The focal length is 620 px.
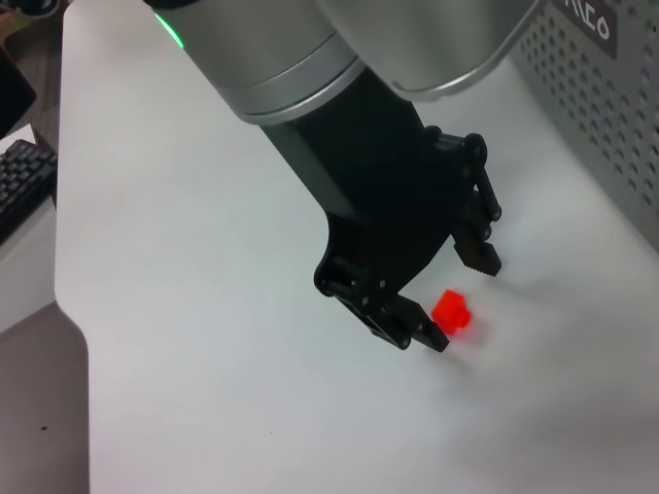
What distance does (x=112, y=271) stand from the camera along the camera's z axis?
39.9 centimetres

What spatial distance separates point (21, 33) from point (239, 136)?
2331 mm

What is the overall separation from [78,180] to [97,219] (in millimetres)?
51

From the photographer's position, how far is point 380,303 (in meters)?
0.234

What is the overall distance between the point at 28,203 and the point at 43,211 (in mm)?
21

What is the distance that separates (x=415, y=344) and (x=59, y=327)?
1.631 ft

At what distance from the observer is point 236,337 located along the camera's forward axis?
1.114 ft

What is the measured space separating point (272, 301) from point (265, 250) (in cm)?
3.6

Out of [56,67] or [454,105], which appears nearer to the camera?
[454,105]

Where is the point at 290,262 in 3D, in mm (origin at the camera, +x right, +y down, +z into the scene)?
(-26, 7, 357)

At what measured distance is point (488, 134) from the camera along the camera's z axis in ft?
1.193

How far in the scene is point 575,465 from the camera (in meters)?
0.252

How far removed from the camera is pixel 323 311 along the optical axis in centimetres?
33.1

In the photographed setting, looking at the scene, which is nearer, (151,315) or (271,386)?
(271,386)

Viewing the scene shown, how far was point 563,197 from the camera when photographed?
32.4cm

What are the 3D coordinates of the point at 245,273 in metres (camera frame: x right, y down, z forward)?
(-0.053, 0.013, 0.363)

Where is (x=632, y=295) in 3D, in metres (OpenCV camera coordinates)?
(0.134, 0.020, 0.284)

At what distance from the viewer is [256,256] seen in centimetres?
36.7

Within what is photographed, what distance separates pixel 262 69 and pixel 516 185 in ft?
0.689

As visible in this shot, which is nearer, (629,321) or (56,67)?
(629,321)

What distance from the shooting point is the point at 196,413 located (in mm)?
320

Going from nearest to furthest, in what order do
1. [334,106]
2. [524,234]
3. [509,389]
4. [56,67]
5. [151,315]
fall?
[334,106]
[509,389]
[524,234]
[151,315]
[56,67]

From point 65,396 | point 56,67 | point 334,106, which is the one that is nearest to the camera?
point 334,106
